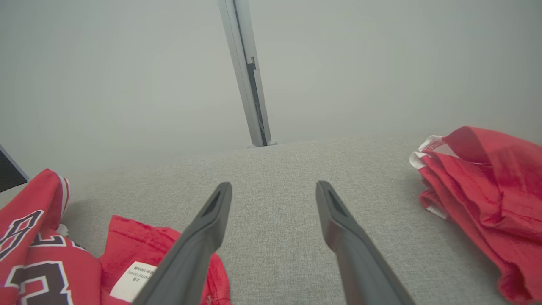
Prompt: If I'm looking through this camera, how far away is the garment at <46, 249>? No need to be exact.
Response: Approximately 17 cm.

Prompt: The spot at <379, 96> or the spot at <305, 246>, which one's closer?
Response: The spot at <305, 246> is closest.

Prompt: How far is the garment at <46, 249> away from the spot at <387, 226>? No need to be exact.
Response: Around 31 cm, point to point.

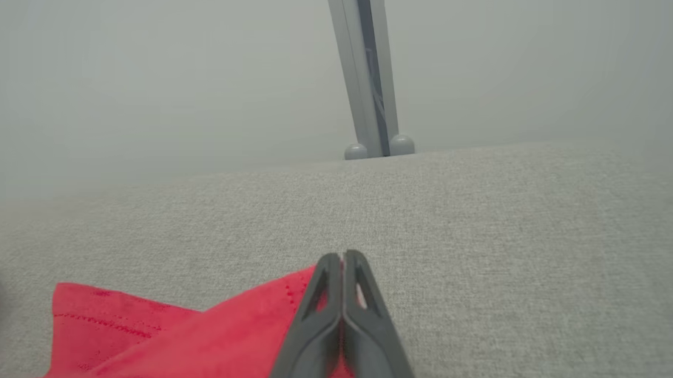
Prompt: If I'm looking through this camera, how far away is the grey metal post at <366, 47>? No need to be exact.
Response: Approximately 54 cm.

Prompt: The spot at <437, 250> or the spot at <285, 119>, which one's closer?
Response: The spot at <437, 250> is closest.

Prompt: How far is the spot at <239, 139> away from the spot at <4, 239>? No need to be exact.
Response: Around 38 cm, point to point.

